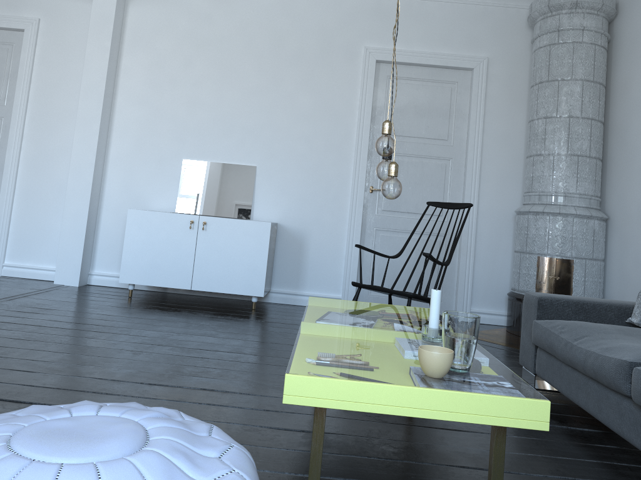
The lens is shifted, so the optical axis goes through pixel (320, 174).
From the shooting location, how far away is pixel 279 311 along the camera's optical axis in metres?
4.59

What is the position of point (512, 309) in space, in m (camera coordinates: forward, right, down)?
(4.61, 1.60, 1.13)

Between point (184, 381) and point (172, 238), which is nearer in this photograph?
point (184, 381)

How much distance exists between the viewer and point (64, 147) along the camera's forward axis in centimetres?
522

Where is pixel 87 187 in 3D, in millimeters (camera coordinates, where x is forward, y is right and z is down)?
(4976, -2099, 121)

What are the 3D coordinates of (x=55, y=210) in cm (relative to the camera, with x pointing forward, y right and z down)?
(516, -248, 34)

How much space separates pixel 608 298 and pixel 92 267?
4.48 m

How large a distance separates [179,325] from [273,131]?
7.08 ft

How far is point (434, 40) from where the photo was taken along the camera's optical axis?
525 cm

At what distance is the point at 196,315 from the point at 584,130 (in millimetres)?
3403

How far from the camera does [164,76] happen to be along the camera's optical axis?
5.27m

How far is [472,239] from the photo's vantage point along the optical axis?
5039mm

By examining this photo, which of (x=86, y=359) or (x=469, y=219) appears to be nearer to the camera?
(x=86, y=359)

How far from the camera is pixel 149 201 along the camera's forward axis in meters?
5.15

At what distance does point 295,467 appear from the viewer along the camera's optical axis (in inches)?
66.5

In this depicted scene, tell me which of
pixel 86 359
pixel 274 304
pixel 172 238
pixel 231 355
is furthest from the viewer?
pixel 274 304

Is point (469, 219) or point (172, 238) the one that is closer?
point (172, 238)

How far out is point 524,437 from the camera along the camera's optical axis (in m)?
2.15

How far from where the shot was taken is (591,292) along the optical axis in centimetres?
435

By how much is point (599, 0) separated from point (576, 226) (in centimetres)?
188

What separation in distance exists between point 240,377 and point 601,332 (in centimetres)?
167

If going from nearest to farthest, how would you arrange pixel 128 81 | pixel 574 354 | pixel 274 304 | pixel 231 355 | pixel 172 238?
pixel 574 354 < pixel 231 355 < pixel 172 238 < pixel 274 304 < pixel 128 81

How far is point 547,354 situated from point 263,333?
1766mm
